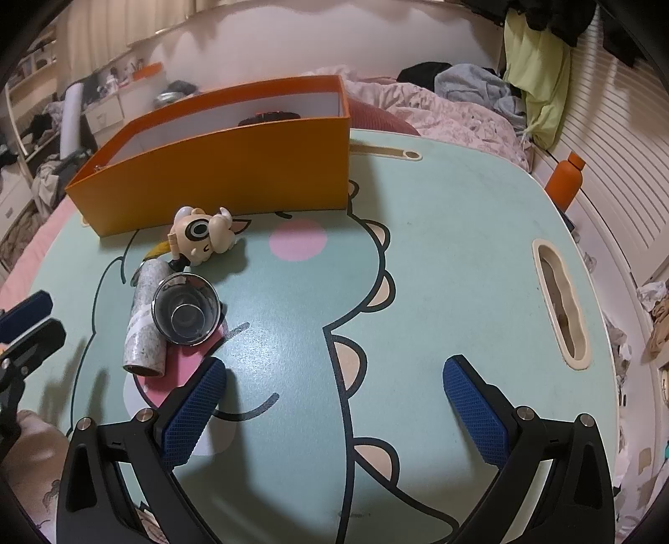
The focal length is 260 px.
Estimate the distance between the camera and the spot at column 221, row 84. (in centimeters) 97.5 centimeters.
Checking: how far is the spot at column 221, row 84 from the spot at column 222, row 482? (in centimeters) 158.0 centimeters.
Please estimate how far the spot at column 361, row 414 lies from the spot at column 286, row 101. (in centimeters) 25.5 centimeters.
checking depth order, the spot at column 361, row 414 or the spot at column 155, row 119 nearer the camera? The spot at column 361, row 414.
